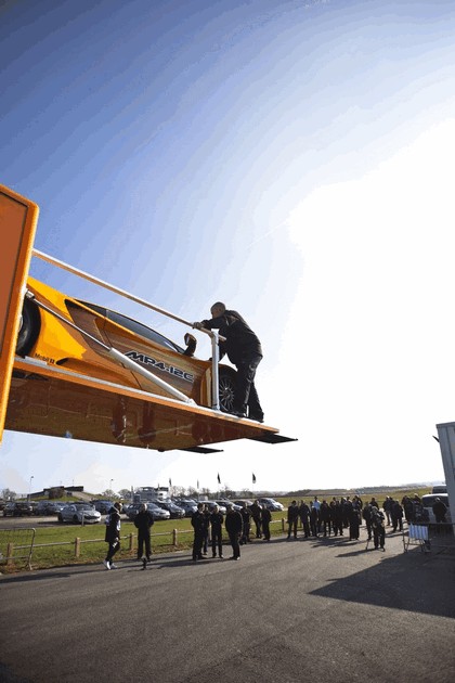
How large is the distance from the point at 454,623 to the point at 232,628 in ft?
9.30

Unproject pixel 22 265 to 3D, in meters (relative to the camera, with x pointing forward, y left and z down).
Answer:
(2.37, 1.18, -0.44)

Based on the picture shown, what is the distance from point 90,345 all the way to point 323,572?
7.73 metres

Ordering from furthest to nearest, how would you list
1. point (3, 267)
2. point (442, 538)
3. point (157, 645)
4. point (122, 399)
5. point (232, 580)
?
point (442, 538), point (232, 580), point (157, 645), point (122, 399), point (3, 267)

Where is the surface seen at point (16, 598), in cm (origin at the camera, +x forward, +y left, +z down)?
(725, 370, 451)

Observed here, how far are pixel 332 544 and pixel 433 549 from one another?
10.7 feet

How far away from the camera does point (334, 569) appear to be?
9242 millimetres

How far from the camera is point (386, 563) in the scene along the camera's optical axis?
33.2ft

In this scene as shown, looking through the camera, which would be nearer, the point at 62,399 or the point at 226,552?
the point at 62,399

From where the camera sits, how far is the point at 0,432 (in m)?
2.09

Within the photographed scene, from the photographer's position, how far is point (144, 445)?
548 centimetres

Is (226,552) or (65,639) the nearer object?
(65,639)

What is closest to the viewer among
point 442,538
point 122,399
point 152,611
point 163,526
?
point 122,399

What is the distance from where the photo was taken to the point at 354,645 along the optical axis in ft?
14.9

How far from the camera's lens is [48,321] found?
3508mm

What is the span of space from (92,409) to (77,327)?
0.86 metres

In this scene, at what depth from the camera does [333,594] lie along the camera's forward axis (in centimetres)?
689

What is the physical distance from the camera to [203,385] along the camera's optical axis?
5.25 meters

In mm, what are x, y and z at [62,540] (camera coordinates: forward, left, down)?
(17391, 6947, 8360)

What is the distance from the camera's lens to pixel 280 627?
515cm

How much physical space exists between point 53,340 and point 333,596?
616 centimetres

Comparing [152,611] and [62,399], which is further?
[152,611]

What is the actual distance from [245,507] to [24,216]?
55.1 ft
